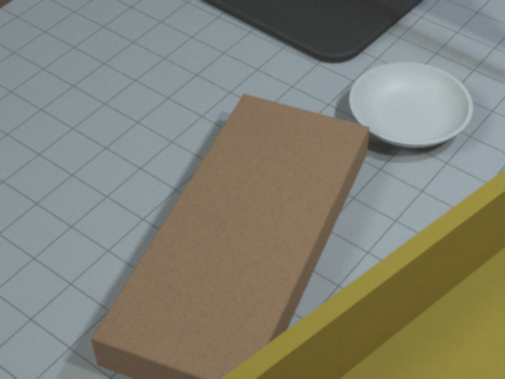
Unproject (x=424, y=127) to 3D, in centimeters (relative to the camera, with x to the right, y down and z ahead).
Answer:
(13.1, -4.7, 69.5)

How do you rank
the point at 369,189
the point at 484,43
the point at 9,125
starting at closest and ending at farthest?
1. the point at 369,189
2. the point at 9,125
3. the point at 484,43

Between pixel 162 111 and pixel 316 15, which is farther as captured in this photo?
pixel 316 15

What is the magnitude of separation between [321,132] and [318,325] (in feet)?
0.658

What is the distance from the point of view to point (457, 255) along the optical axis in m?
0.564

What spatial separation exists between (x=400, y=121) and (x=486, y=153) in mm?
69

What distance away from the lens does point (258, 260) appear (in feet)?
1.890

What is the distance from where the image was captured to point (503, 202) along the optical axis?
0.564 meters

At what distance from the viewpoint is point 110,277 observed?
60.7cm

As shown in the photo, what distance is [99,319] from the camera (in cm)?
58.5

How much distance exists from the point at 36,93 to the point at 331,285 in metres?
0.296

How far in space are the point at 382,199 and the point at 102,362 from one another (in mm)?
230

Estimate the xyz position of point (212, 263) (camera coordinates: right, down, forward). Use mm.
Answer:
(-25, 47, 575)

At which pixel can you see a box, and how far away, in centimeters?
(234,245), 58.5 centimeters

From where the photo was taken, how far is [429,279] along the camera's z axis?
55.5cm

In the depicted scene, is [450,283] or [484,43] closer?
[450,283]

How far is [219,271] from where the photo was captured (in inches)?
22.48

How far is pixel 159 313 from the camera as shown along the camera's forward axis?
55.0cm
